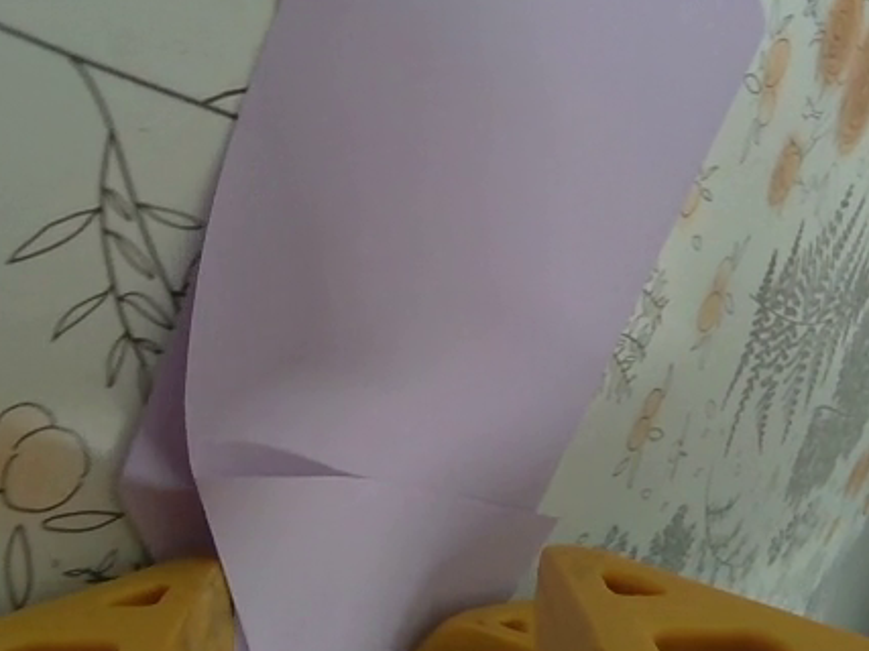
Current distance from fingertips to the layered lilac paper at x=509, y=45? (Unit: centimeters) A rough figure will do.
Approximately 7 centimeters.
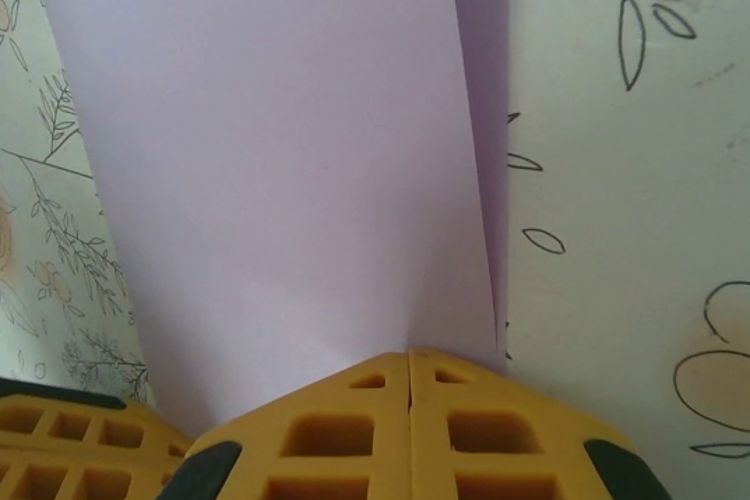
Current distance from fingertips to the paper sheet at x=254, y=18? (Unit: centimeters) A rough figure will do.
Approximately 7 centimeters.
